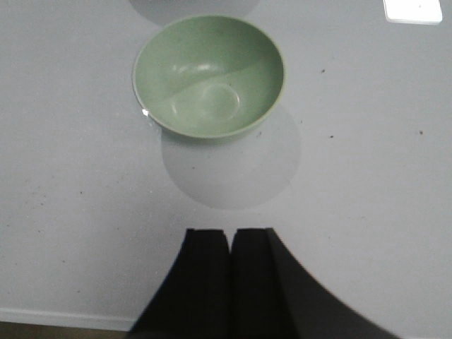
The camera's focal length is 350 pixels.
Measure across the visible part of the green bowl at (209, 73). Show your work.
Actual span ≈ 13.5 cm
Opposite edges: (133, 76), (283, 76)
Apparent span = 283 - 133 = 150 px
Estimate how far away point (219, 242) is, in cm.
10.3
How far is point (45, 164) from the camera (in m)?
0.334
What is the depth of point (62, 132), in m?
0.348
